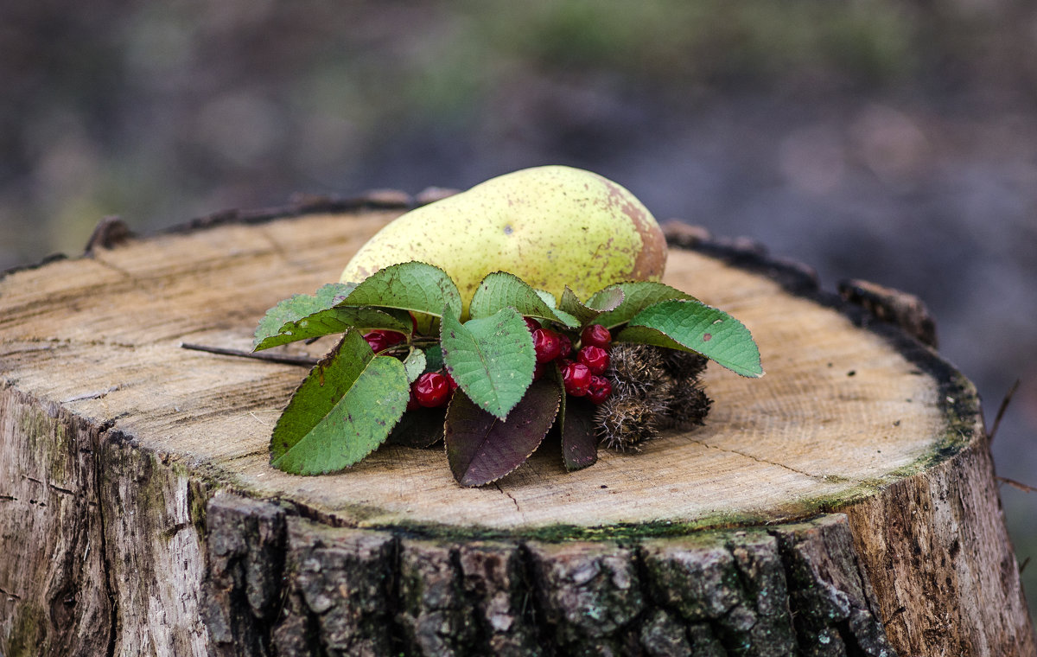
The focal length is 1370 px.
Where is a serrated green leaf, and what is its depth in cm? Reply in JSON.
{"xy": [335, 325], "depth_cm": 41.2}
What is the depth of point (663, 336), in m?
0.413
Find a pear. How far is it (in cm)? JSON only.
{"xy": [524, 234], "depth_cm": 45.7}
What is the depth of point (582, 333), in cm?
42.4
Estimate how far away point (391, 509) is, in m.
0.366
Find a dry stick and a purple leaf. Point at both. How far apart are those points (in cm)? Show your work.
Dry stick: pixel (253, 355), depth ≈ 47.3 cm
Purple leaf: pixel (496, 436), depth ≈ 39.2 cm
Gap in the image plane ≈ 8.8 cm
Depth gap = 47.3 − 39.2 = 8.1 cm
Straight-line distance = √(gap in the image plane² + depth gap²) = √(8.8² + 8.1²) = 12.0 cm
